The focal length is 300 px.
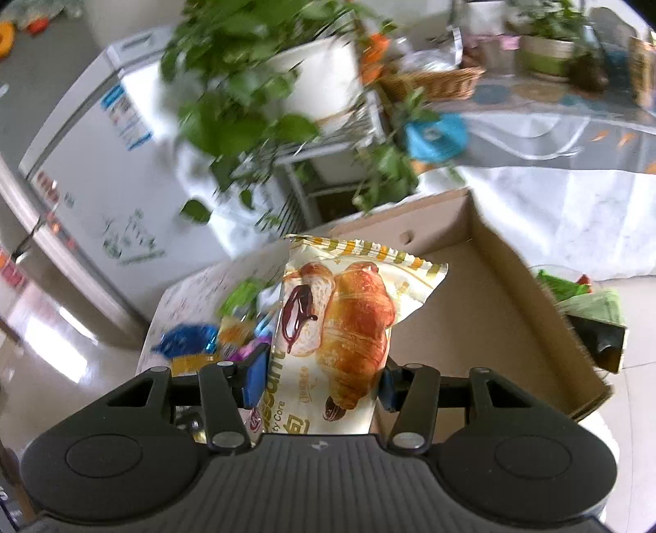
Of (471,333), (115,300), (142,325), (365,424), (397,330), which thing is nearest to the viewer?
(365,424)

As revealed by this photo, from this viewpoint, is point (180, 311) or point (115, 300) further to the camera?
point (115, 300)

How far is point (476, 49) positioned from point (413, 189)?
407 millimetres

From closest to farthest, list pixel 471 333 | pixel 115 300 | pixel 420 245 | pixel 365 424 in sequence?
pixel 365 424 < pixel 471 333 < pixel 420 245 < pixel 115 300

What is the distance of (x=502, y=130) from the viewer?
374 millimetres

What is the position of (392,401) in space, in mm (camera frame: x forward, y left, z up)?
(94, -24, -41)

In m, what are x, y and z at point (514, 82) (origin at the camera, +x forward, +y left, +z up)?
(0.440, -0.412, 0.414)

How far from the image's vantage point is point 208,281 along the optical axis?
0.541 meters

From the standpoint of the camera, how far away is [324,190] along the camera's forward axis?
2.362 feet

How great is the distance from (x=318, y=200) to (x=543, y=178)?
22.11 inches

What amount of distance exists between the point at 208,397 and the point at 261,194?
0.625 metres

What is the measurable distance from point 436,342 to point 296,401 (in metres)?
0.229

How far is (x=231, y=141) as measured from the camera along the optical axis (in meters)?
0.346

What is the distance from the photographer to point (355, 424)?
0.105m

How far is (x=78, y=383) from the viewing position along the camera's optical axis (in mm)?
932

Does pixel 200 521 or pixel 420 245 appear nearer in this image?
pixel 200 521

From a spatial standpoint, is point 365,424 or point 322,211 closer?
point 365,424

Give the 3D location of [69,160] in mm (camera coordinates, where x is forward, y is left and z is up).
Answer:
(413, 490, 235)

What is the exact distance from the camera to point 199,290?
53.4 centimetres

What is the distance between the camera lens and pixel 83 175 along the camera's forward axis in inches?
17.39

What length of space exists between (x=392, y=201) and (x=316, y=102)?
0.192 meters

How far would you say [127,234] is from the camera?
55.5 centimetres

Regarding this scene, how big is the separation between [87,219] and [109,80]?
37.1cm
